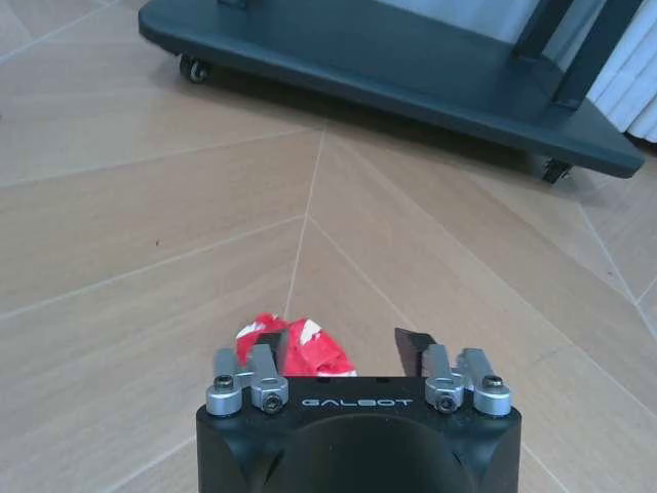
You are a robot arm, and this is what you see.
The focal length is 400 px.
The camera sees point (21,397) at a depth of 24.6 centimeters.
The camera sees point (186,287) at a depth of 33.1 centimeters.
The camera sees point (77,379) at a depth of 26.1 centimeters.
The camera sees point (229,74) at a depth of 60.5 centimeters.
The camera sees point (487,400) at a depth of 12.4 centimeters.
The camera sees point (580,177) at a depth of 68.1 centimeters.
